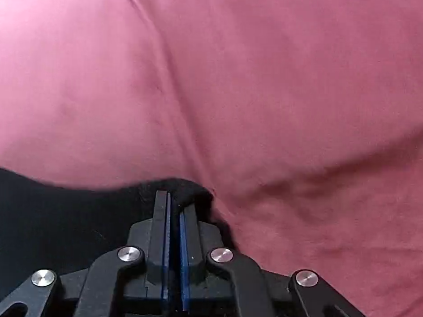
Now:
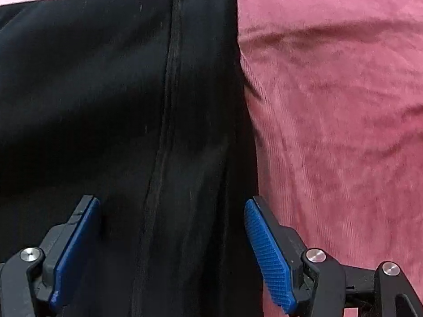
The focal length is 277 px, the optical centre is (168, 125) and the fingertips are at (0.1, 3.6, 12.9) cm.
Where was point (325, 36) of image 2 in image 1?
[350, 173]
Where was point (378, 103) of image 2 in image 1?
[398, 262]
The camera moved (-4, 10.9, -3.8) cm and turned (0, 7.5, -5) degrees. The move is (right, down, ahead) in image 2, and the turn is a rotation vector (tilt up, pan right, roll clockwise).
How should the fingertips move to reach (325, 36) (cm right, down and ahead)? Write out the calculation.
Same point in image 1: (350, 173)
Lens distortion: too large to triangulate
Depth by eye ≈ 18.9 cm
Right of the camera ≈ 12.7 cm
Down from the camera ≈ -7.3 cm
From the fingertips = (right, down, depth) − fingertips = (12.7, -7.3, 18.9) − (0.1, 3.6, 12.9) = (12.6, -10.9, 6.0) cm
Is that point where the fingertips would close? no
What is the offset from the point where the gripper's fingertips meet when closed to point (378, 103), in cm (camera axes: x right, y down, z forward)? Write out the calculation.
Same point in image 1: (398, 262)
Lens distortion: too large to triangulate
Depth by eye ≈ 15.8 cm
Right of the camera ≈ 15.2 cm
Down from the camera ≈ -1.7 cm
From the fingertips = (right, down, depth) − fingertips = (15.2, -1.7, 15.8) − (0.1, 3.6, 12.9) = (15.1, -5.3, 2.9) cm
Is that point where the fingertips would close? no
